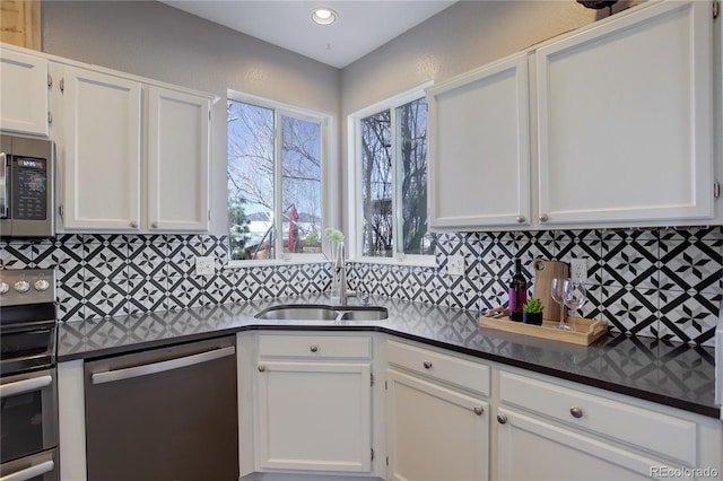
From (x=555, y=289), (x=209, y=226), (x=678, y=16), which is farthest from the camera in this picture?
(x=209, y=226)

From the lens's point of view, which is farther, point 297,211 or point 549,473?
point 297,211

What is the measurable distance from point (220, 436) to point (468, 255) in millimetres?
1600

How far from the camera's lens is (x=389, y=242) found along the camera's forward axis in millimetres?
2820

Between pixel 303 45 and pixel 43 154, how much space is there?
179 cm

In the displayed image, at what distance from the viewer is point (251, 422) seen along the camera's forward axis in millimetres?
1907

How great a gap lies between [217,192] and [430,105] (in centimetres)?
146

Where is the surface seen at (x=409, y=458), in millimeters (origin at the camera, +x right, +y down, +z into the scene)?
(221, 1008, 1733)

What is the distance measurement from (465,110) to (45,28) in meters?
2.14

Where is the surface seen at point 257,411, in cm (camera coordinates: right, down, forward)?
(-53, 87, 191)

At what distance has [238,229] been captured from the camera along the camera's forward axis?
2.62 m

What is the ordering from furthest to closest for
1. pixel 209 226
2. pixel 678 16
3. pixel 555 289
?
pixel 209 226
pixel 555 289
pixel 678 16

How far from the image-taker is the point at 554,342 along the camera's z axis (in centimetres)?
152

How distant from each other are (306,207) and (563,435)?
89.2 inches

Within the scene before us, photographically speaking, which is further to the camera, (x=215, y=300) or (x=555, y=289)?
(x=215, y=300)

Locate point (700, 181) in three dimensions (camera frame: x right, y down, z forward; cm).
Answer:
(108, -19, 119)

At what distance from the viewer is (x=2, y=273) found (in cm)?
164

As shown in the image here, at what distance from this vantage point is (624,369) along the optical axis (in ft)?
4.00

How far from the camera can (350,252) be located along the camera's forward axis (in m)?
3.04

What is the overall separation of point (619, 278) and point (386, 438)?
4.26 feet

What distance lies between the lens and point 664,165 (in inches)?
49.8

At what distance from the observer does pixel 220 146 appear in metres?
2.48
